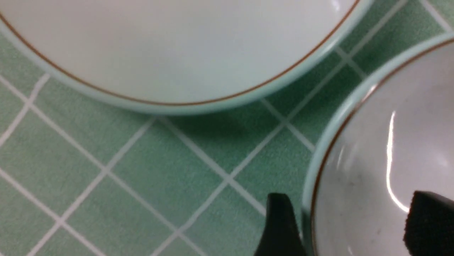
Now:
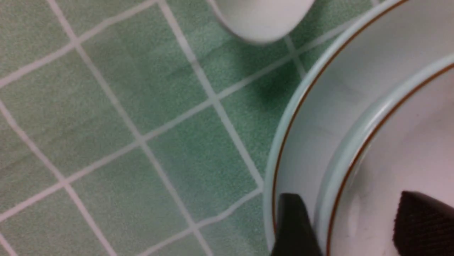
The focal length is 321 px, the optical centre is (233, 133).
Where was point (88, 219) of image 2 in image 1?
out of view
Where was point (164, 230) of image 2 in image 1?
out of view
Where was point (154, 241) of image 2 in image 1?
out of view
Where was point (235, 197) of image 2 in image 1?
out of view
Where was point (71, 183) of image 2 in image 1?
out of view
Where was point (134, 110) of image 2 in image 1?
out of view
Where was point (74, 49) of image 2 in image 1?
out of view
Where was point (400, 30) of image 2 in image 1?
out of view
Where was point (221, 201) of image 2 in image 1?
out of view
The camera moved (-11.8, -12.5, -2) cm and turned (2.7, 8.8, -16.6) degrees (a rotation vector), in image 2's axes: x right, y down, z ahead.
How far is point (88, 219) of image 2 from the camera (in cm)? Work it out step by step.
Match in image 1: out of view, so can't triangulate
Depth ≈ 14.9 cm
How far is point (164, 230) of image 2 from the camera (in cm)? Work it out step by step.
Match in image 1: out of view, so can't triangulate
Depth ≈ 15.2 cm
